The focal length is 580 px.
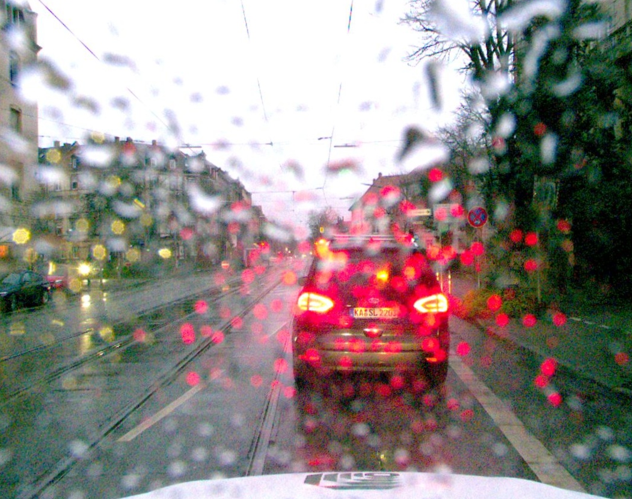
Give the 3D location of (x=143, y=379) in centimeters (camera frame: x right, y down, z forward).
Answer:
(-214, 162, 745)

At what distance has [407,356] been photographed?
6147 mm

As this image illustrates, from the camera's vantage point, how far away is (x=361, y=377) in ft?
20.0

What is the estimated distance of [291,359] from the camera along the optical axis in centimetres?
625

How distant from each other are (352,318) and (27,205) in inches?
1428

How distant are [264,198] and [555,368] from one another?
133 ft

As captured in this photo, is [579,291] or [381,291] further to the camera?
[579,291]

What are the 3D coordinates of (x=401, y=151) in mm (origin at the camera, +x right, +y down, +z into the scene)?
(5251, -5800, 34838)

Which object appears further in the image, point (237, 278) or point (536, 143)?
point (237, 278)

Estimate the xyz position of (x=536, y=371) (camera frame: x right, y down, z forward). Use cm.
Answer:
(298, 162, 769)

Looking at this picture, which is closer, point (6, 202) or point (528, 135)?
point (528, 135)

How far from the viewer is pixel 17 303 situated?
72.7 ft

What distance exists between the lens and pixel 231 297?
47.3m

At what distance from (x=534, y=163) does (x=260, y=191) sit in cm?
3078

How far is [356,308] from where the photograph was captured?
624 cm

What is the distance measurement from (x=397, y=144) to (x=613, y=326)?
988 inches

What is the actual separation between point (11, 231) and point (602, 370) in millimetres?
33809

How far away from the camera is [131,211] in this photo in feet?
188

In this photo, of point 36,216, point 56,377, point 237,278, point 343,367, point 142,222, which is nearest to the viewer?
point 343,367

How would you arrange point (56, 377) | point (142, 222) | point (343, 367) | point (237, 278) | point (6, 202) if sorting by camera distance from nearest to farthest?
point (343, 367) < point (56, 377) < point (6, 202) < point (237, 278) < point (142, 222)

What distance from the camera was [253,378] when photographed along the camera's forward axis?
6.13 meters

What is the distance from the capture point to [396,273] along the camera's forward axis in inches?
248

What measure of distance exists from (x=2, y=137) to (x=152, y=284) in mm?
20852
